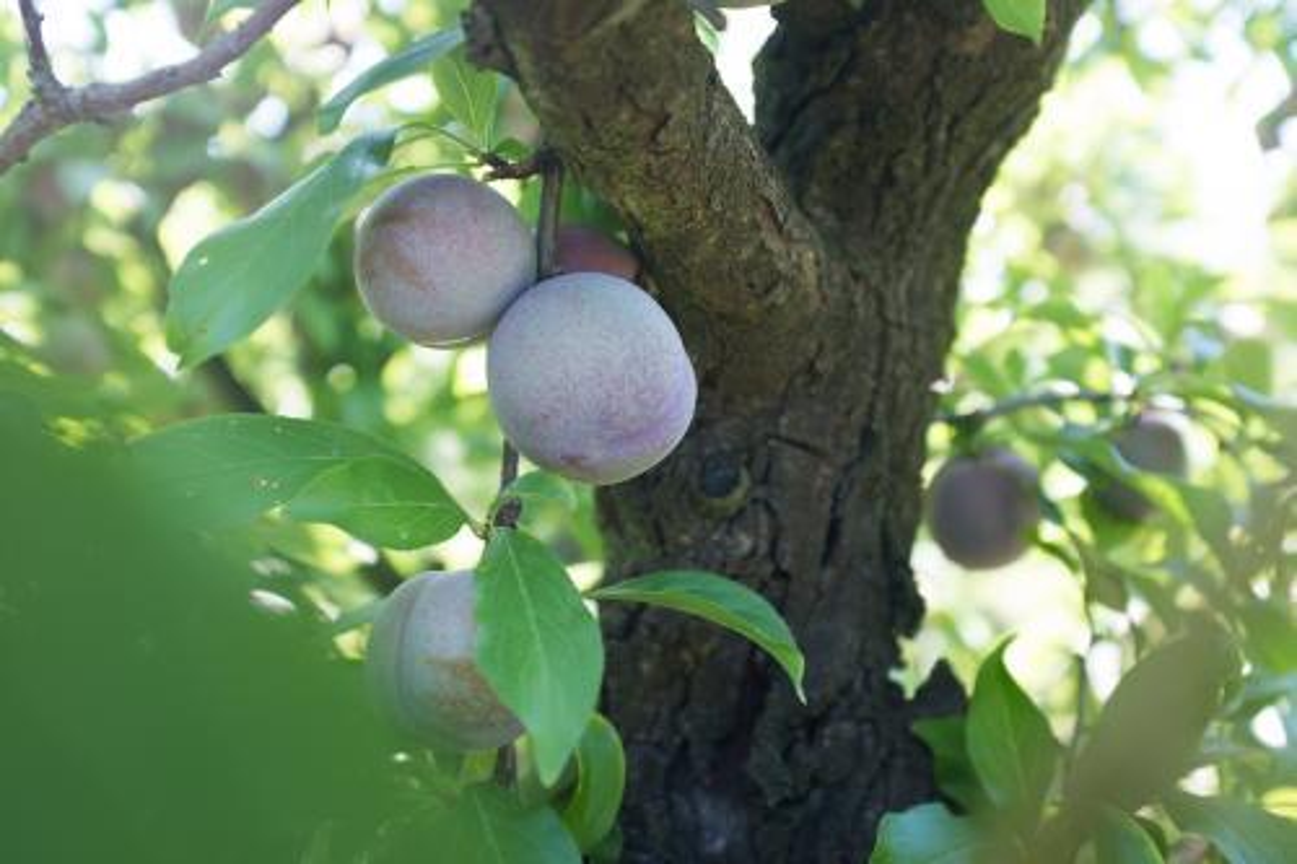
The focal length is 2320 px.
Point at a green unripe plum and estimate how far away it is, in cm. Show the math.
Pixel: (590, 377)
Edges: (520, 299), (660, 460)
Span in the image = sqrt((660 - 520)^2 + (460 - 299)^2) = 213 px
True span: about 5.1 cm
Distance from the camera = focal length * true span / span in the image = 2320 * 5.1 / 213 = 55.5 cm
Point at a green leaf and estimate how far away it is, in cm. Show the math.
Pixel: (247, 463)
Edges: (143, 470), (408, 457)
Span in the image = sqrt((408 - 143)^2 + (470 - 457)^2) = 265 px
True span: about 6.2 cm
Distance from the camera = focal length * true span / span in the image = 2320 * 6.2 / 265 = 54.3 cm
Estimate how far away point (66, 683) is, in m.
0.307
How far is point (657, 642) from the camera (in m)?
0.694
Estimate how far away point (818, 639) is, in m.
0.692
